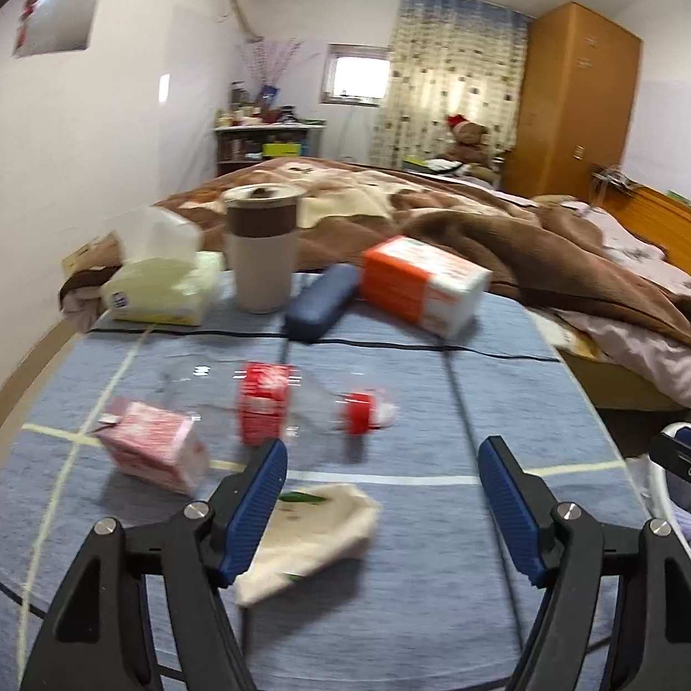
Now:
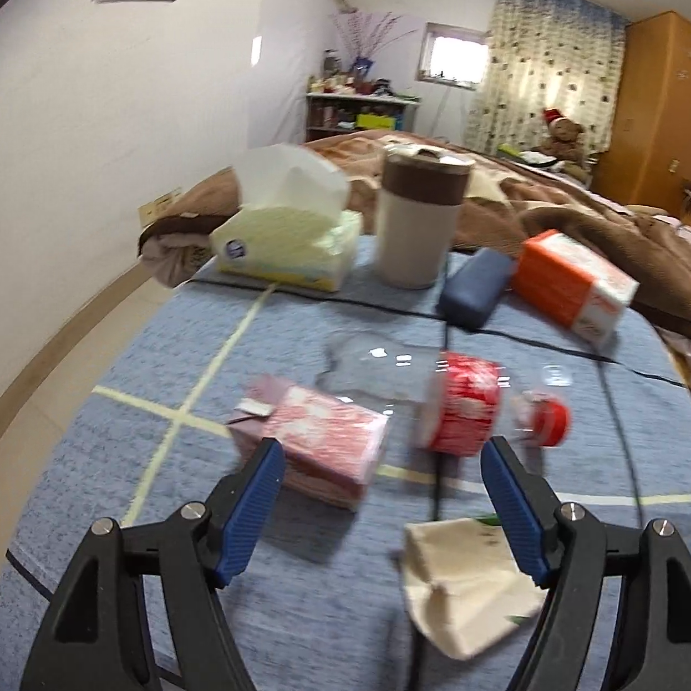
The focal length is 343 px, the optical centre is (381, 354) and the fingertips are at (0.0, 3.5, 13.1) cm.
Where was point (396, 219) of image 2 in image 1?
[241, 255]
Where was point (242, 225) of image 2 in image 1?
[122, 279]
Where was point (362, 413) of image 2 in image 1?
[175, 415]
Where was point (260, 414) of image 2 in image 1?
[111, 422]
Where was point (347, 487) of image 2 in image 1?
[168, 471]
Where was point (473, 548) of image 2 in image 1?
[276, 522]
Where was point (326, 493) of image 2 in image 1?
[169, 483]
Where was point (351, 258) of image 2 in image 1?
[213, 293]
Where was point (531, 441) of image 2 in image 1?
[342, 431]
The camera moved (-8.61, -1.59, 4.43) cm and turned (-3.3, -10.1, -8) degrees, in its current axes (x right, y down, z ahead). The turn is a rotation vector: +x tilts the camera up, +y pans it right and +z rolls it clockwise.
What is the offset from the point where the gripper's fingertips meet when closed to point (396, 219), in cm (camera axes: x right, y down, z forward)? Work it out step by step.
In image 1: (241, 255)
Lens distortion: too large to triangulate
Depth ≈ 29.2 cm
Right of the camera ≈ 1.4 cm
Down from the camera ≈ -12.1 cm
From the fingertips = (right, down, depth) - fingertips = (1.4, -12.1, 29.2) - (0.0, 3.5, 13.1) = (1.4, -15.6, 16.1) cm
Between the fingers? no
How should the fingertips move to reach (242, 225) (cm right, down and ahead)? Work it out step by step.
In image 1: (122, 279)
Lens distortion: too large to triangulate
Depth ≈ 29.0 cm
Right of the camera ≈ -13.2 cm
Down from the camera ≈ -12.2 cm
From the fingertips = (right, down, depth) - fingertips = (-13.2, -12.2, 29.0) - (0.0, 3.5, 13.1) = (-13.2, -15.7, 15.9) cm
Between the fingers? no
